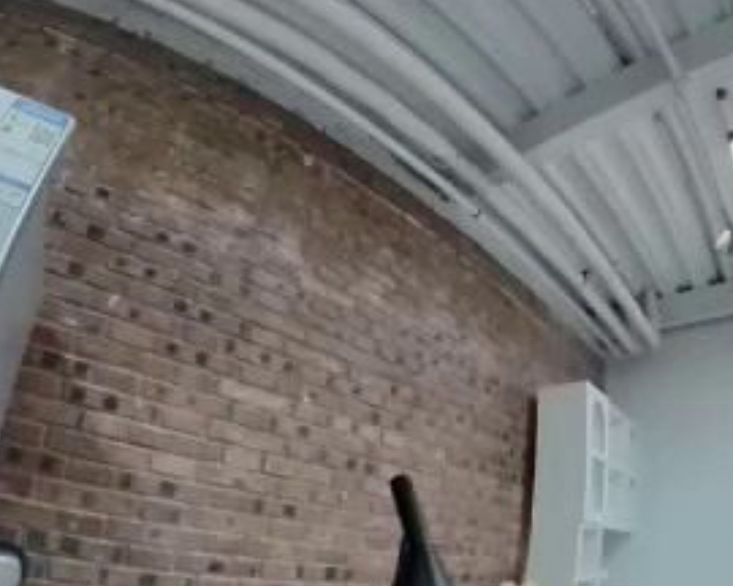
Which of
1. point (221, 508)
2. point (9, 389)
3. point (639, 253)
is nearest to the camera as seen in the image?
point (9, 389)

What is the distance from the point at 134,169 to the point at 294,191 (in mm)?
543

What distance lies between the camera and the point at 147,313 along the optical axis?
0.95 metres

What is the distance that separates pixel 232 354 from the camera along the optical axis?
107.2cm

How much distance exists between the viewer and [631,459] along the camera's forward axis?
2.33 meters

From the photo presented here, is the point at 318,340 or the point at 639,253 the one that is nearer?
the point at 318,340

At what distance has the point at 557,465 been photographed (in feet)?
5.91

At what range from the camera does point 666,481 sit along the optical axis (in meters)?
2.36

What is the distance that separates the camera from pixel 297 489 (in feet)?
3.48

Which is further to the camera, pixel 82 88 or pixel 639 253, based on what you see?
pixel 639 253

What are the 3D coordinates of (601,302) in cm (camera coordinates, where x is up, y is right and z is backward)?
(-0.7, 143.4, -245.9)

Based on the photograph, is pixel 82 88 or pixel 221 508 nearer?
pixel 221 508

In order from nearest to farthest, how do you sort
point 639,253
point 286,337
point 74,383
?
1. point 74,383
2. point 286,337
3. point 639,253

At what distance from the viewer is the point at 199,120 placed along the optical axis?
4.209 feet

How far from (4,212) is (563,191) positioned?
2.48 metres

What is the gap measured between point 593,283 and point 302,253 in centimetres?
191.4

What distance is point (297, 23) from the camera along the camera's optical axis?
1472mm

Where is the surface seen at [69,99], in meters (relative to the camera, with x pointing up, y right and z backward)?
(0.622, -0.822, -1.010)

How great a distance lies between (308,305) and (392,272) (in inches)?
18.08

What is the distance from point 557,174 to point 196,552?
2376 millimetres

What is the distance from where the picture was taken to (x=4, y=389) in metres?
0.51

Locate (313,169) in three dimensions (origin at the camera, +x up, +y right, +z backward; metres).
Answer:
(0.462, -0.186, -1.548)

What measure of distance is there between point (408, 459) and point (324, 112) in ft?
4.51
